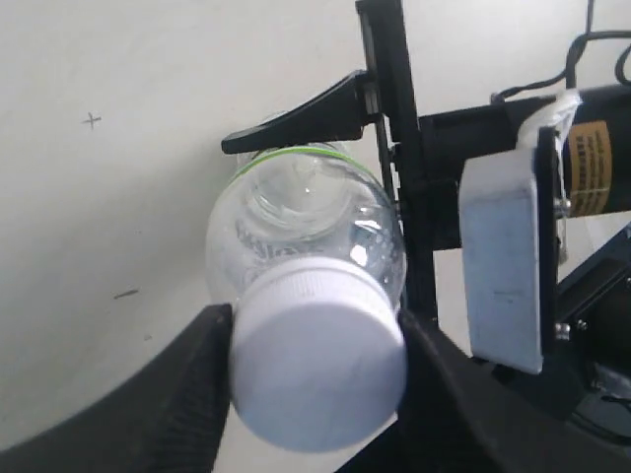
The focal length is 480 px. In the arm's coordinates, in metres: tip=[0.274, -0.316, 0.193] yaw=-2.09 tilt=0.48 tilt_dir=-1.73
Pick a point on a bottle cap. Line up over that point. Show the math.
Bottle cap: pixel (294, 362)
Going straight down, the gripper lands at: (164, 202)
Gap right in the image ≈ -0.018 m (measured in the arm's xy plane; from this camera angle, the point appears right of the landing spot)
Gap up in the image ≈ 0.011 m (measured in the arm's xy plane; from this camera angle, the point appears below the landing spot)
Image right, in the arm's axes = (cos(yaw), sin(yaw)) = (cos(-2.09), sin(-2.09)) = (-0.496, -0.868)
Image up, in the arm's axes = (-sin(yaw), cos(yaw)) = (0.868, -0.496)
Move = gap right × image right + gap up × image up = -0.018 × (-0.496, -0.868) + 0.011 × (0.868, -0.496) = (0.018, 0.010) m
New position = tip + move = (0.274, -0.316) + (0.018, 0.010) = (0.292, -0.306) m
Distance to move = √(0.018² + 0.010²) = 0.021 m
Lined up to begin with (within 0.02 m)? 0.021 ≥ 0.02, so no
